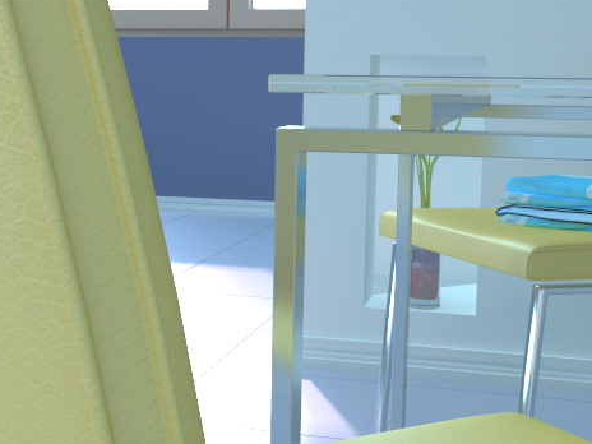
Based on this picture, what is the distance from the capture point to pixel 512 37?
212 cm

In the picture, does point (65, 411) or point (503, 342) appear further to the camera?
point (503, 342)

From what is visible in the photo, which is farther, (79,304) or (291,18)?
(291,18)

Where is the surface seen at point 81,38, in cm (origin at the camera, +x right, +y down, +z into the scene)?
(-4, -3, 20)

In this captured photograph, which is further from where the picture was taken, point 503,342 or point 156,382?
point 503,342

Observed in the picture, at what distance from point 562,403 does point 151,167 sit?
111 inches

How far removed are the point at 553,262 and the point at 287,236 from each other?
72 cm

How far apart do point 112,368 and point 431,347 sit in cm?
204

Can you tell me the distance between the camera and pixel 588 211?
1568 mm

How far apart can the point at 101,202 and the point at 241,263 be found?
326cm

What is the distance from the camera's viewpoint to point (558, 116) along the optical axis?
4.41 feet

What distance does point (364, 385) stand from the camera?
2.16 metres

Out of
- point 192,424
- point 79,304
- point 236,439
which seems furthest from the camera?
point 236,439

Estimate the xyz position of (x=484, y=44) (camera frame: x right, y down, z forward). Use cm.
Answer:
(35, -33, 213)

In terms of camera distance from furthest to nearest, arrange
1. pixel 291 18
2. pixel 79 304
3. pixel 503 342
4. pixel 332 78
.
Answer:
1. pixel 291 18
2. pixel 503 342
3. pixel 332 78
4. pixel 79 304

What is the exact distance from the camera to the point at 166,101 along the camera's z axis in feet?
15.0

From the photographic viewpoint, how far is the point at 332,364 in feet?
7.40

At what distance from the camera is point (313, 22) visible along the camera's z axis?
2193 millimetres

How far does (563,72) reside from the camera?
210cm

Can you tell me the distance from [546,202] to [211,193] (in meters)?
3.08

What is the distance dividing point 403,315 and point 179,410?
3.99 feet

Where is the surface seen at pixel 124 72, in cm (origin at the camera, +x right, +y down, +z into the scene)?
(-3, -3, 21)

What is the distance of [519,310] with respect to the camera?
2.18 meters
